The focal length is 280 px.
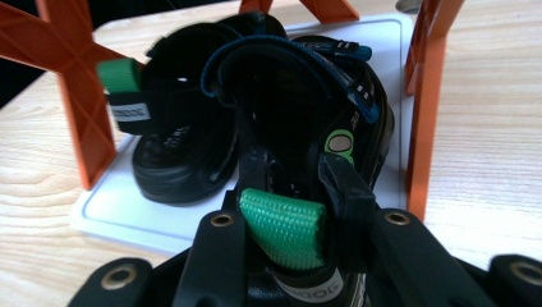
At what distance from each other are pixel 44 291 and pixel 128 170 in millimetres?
96

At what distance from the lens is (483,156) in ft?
0.55

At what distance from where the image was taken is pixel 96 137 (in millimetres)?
223

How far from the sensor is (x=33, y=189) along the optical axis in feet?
0.86

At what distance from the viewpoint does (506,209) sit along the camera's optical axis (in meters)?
0.14

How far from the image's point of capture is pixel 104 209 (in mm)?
209

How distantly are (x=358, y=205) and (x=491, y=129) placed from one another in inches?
6.43

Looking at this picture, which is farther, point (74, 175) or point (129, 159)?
point (74, 175)

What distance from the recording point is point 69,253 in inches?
7.98

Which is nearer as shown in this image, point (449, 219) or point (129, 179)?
point (449, 219)

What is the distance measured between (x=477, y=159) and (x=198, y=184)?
0.17 meters

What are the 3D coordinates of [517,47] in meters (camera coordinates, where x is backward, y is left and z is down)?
(-0.215, -0.192, -0.082)

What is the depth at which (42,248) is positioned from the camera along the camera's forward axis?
0.697 feet

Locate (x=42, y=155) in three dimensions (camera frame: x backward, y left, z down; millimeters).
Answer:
(-298, 246, 2)

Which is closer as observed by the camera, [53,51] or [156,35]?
[53,51]

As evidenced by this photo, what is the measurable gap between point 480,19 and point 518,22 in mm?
27

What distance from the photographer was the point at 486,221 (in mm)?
144

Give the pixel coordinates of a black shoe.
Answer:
(301, 109)
